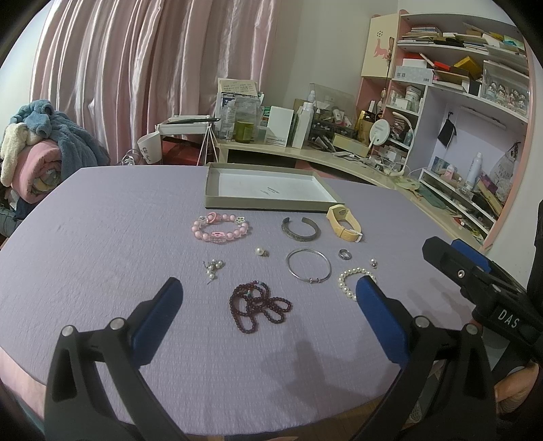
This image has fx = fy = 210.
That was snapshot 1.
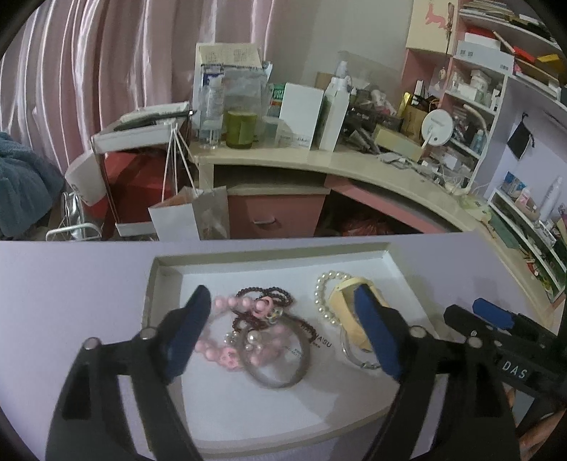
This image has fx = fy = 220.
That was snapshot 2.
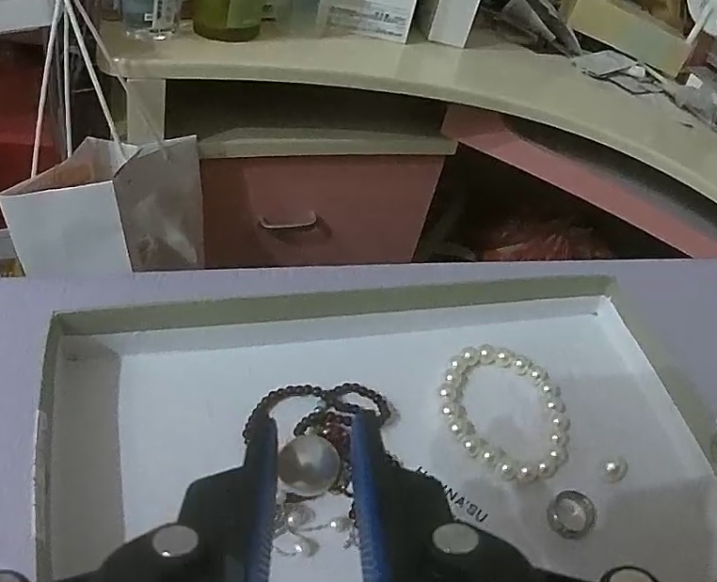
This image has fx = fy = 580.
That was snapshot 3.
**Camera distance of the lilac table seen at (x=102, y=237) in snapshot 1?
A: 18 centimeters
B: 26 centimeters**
B

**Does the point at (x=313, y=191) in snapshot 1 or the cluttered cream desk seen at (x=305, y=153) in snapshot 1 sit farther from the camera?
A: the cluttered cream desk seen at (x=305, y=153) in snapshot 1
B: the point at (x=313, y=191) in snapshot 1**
A

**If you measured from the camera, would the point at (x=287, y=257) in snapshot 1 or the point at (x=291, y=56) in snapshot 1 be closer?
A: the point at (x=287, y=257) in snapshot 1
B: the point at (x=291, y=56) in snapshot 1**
A

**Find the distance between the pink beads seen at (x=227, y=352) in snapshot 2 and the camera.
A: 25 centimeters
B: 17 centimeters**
B

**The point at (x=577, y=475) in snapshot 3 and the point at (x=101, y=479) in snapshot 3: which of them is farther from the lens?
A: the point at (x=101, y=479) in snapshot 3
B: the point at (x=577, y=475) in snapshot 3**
B

